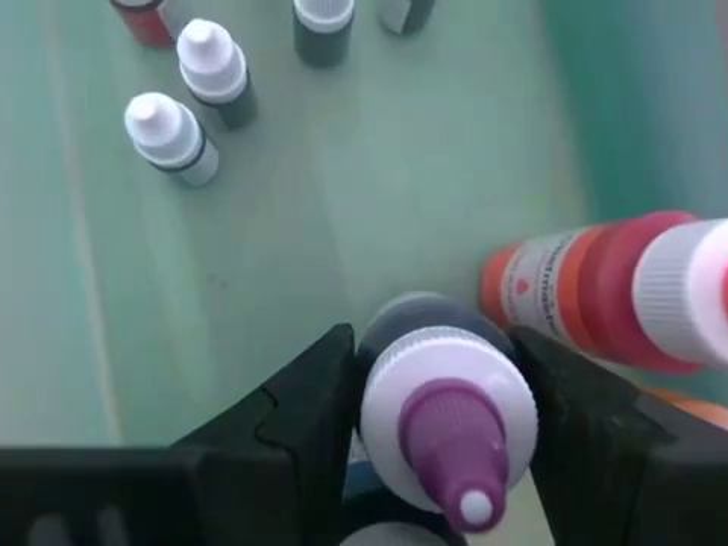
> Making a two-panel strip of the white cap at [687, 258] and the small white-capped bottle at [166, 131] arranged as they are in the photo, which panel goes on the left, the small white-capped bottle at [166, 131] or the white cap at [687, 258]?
the small white-capped bottle
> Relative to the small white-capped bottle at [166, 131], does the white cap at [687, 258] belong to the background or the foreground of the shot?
the foreground
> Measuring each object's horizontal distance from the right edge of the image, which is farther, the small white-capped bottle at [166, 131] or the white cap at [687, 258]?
the small white-capped bottle
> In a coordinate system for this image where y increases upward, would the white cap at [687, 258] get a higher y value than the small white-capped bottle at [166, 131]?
no
